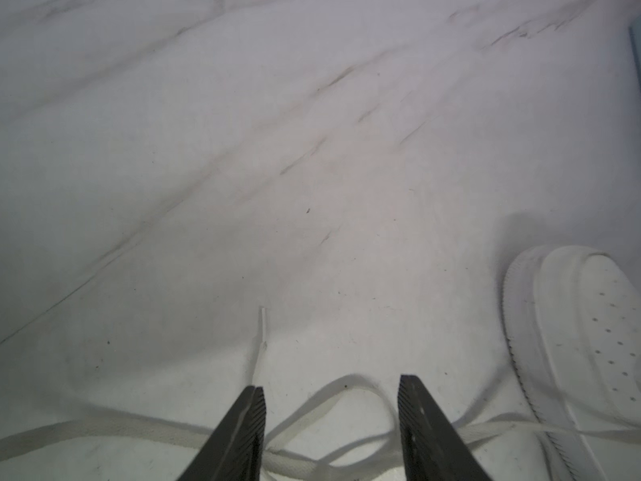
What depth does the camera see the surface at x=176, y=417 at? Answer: roughly 13.7 cm
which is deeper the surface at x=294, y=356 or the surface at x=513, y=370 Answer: the surface at x=513, y=370
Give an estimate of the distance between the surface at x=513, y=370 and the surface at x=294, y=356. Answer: roughly 16.4 cm
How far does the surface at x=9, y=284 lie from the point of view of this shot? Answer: roughly 12.9 cm
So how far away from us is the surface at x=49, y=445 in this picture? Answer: roughly 12.2 cm
